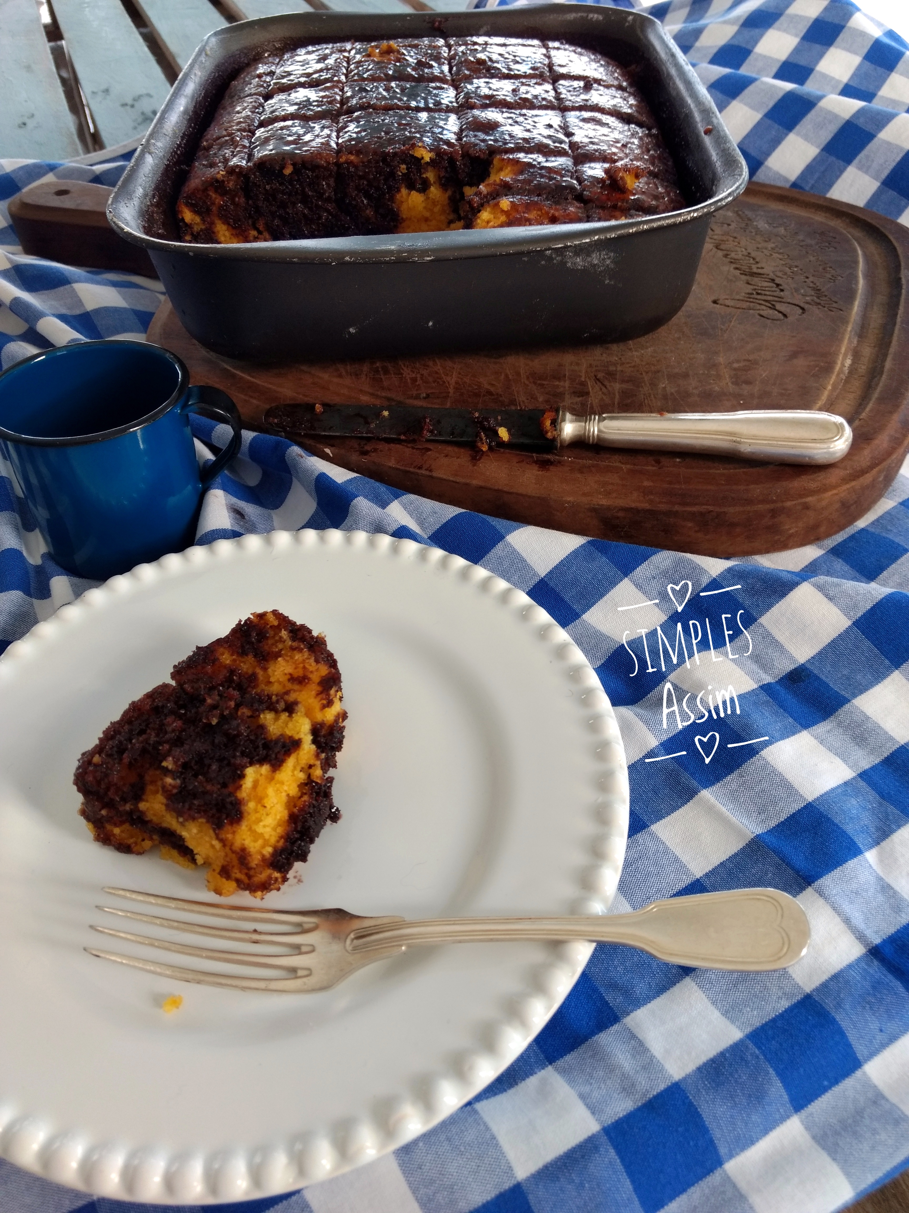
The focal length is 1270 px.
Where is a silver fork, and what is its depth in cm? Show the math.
Position in the image: (387, 936)
Endpoints: (86, 951), (808, 927)
Apparent size = √((808 - 86)² + (951 - 927)²) = 722 px
Physical size ≈ 18.6 cm
Depth = focal length × physical size / apparent size = 1270 × 18.6 / 722 = 32.7 cm
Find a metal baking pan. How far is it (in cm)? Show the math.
Position in the image: (433, 266)
Endpoints: (127, 237), (743, 188)
Apparent size = √((743 - 127)² + (237 - 188)²) = 618 px
Physical size ≈ 24.9 cm
Depth = focal length × physical size / apparent size = 1270 × 24.9 / 618 = 51.2 cm
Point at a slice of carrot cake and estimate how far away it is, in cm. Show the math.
Position in the image: (224, 758)
Endpoints: (132, 853), (329, 651)
Apparent size = √((329 - 132)² + (853 - 651)²) = 282 px
Physical size ≈ 7.8 cm
Depth = focal length × physical size / apparent size = 1270 × 7.8 / 282 = 35.1 cm
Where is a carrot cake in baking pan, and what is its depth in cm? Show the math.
Position in the image: (424, 143)
Endpoints: (195, 154), (657, 129)
Apparent size = √((657 - 195)² + (154 - 129)²) = 463 px
Physical size ≈ 20.8 cm
Depth = focal length × physical size / apparent size = 1270 × 20.8 / 463 = 57.1 cm
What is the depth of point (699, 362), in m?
0.53
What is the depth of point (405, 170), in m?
0.56
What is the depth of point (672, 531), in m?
0.47
